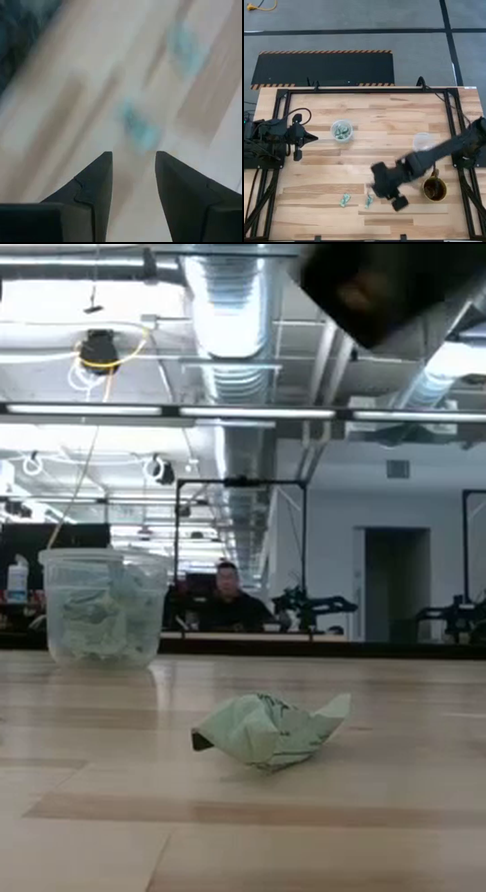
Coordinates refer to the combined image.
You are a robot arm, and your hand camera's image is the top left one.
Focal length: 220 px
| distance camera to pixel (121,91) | 260 millimeters |
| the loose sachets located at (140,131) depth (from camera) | 249 millimeters |
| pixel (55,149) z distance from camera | 248 millimeters |
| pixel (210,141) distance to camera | 245 millimeters |
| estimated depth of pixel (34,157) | 247 millimeters |
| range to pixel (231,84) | 257 millimeters |
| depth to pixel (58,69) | 268 millimeters |
